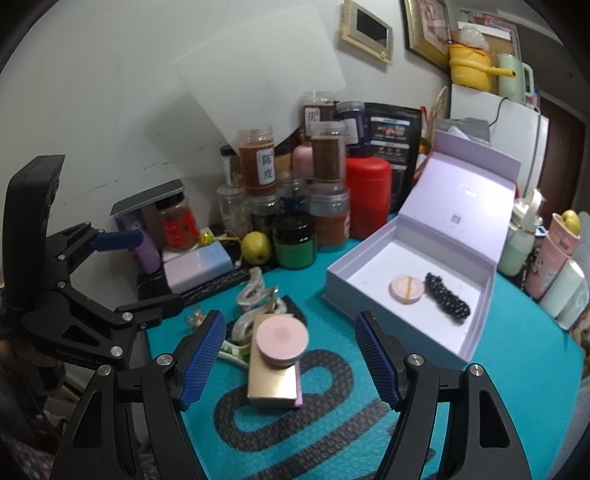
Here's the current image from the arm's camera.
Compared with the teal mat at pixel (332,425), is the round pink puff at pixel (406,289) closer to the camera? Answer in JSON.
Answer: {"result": false}
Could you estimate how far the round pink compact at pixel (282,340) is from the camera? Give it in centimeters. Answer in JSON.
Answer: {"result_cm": 19.8}
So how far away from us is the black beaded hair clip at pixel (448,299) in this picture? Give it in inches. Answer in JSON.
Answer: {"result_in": 10.9}
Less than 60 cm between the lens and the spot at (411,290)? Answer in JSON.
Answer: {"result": true}
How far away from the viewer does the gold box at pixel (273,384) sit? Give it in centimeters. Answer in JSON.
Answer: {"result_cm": 18.4}
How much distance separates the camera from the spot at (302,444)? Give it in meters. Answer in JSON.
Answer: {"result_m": 0.170}
